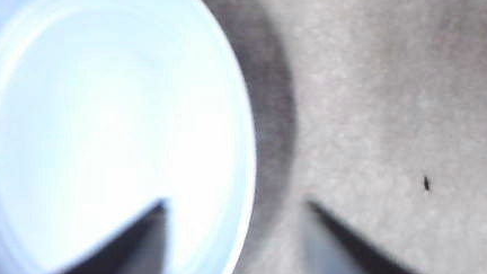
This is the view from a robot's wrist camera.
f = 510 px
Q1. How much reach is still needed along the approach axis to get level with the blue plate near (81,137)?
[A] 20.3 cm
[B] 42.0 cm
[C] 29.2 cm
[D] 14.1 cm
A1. D

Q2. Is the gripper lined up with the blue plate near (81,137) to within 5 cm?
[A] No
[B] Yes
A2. A

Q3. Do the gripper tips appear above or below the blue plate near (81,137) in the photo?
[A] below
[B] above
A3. A

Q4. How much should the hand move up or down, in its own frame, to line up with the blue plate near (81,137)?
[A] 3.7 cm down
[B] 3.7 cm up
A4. A

